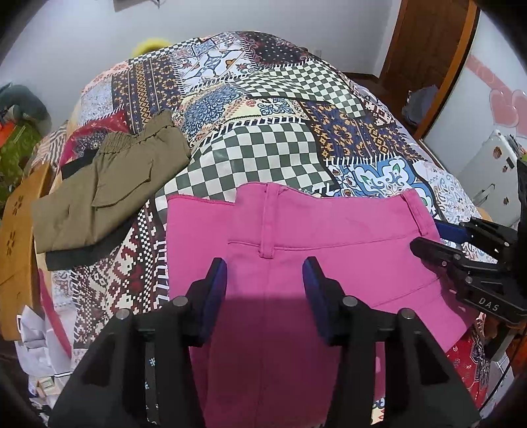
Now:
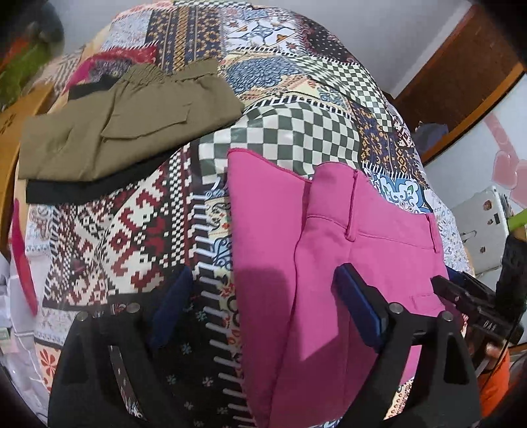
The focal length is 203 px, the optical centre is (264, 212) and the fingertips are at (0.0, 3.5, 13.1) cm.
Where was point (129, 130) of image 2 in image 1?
[111, 197]
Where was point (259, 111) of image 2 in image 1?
[201, 151]
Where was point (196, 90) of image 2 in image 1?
[156, 145]
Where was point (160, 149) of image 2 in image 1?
[134, 208]
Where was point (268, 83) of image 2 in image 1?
[214, 117]
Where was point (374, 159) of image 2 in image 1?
[341, 152]
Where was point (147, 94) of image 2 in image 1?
[120, 161]
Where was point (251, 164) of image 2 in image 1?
[183, 207]
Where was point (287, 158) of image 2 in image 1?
[231, 188]
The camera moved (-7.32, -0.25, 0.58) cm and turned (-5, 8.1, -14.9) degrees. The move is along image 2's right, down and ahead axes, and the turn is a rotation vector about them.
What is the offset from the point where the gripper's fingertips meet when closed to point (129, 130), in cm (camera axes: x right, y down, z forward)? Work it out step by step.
Match in image 1: (111, 197)
Lens distortion: too large to triangulate
Depth ~ 18.3 cm
Right of the camera ~ -15.6 cm
Down from the camera ~ -9.5 cm
From the fingertips = (right, down, depth) - fingertips = (-15.6, -9.5, 18.3) - (0.0, 3.5, 13.1) = (-15.6, -13.0, 5.2) cm
Between the fingers? no
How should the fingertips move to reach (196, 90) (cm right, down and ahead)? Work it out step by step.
Match in image 1: (156, 145)
Lens distortion: too large to triangulate
Depth ~ 22.3 cm
Right of the camera ~ -9.0 cm
Down from the camera ~ -16.2 cm
From the fingertips = (right, down, depth) - fingertips = (-9.0, -16.2, 22.3) - (0.0, 3.5, 13.1) = (-9.0, -19.7, 9.2) cm
Between the fingers? no
